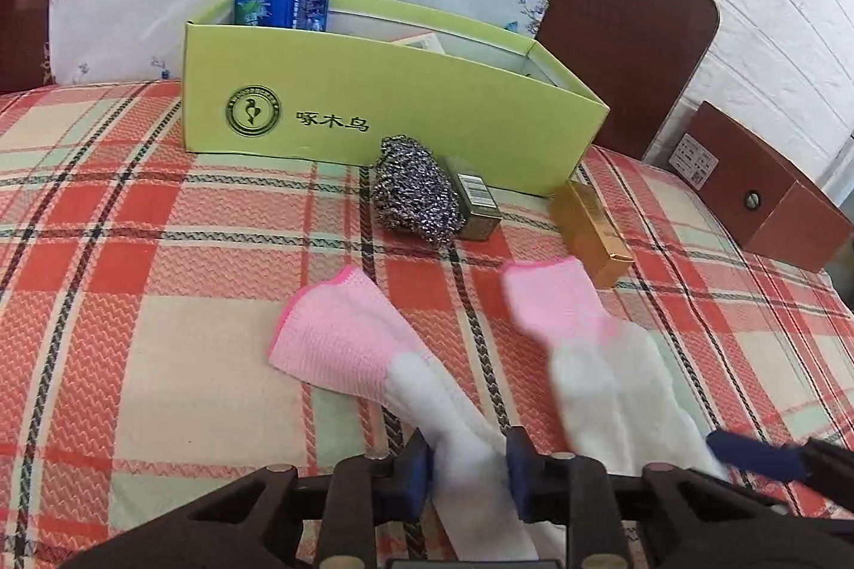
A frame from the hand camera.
Question: Is the gold box near column 592, row 235 small enough across to fit a 2 centimeters opening? Write 1 for yes and 0 for no.
Answer: 0

Question: So how far away from us is the steel wool ball in this picture in centimeters? Digits only.
Answer: 22.2

Question: The gold box near column 592, row 235 or the green open box near column 383, row 98, farther from camera?
Answer: gold box

Question: What's the distance to the small dark box near column 476, row 205 from the camera position in centimeters? Digits only.
Answer: 25.3

